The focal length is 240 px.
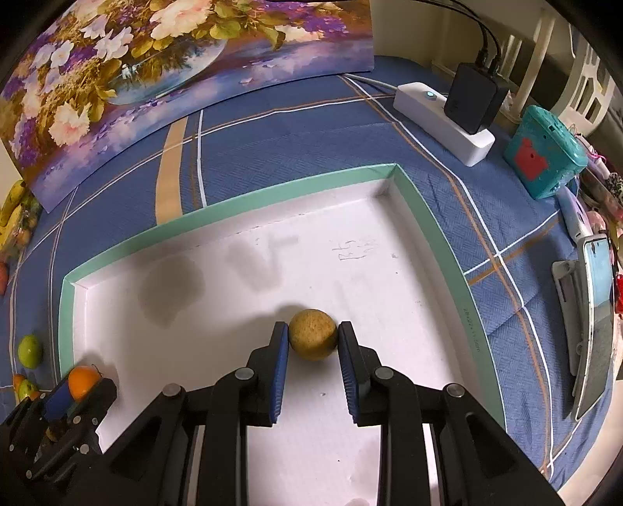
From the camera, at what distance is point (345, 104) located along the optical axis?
8.47 inches

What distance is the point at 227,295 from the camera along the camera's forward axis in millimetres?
142

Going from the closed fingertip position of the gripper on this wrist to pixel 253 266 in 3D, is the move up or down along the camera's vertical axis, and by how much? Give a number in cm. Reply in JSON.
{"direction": "up", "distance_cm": 3.7}

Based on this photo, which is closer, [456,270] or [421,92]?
[456,270]

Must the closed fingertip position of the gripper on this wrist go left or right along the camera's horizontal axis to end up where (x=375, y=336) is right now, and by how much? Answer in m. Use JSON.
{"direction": "right", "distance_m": 0.036}

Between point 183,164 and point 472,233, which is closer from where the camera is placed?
point 472,233

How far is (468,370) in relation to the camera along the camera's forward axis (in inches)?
4.29

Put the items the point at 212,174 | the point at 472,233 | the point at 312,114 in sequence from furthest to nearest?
the point at 312,114
the point at 212,174
the point at 472,233

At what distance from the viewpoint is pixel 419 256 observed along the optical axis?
143 mm

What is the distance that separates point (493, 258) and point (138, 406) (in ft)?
0.926

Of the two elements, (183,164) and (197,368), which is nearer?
(197,368)

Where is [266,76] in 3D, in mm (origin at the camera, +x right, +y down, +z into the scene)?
(-56, -243, 228)

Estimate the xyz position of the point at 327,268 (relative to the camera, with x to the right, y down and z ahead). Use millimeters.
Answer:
(11, 1, 146)

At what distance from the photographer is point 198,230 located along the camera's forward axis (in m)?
0.146

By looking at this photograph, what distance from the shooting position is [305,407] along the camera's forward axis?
0.116 meters

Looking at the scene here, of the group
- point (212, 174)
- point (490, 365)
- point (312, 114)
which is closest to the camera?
point (490, 365)

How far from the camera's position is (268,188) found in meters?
0.136

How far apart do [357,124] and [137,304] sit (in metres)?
0.248

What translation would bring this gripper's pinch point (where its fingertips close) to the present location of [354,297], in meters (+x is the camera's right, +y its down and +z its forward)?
(0.025, -0.019, 0.009)

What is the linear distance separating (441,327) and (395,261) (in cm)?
5.1

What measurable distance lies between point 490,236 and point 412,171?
0.082 m

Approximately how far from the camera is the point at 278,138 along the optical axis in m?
0.192

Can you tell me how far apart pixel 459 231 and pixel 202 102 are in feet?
1.041

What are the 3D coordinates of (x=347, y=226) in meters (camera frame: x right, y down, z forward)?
(0.024, -0.027, 0.156)

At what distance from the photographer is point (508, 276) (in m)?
0.136

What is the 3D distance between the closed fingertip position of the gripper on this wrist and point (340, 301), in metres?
0.025

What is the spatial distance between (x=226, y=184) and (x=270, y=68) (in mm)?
193
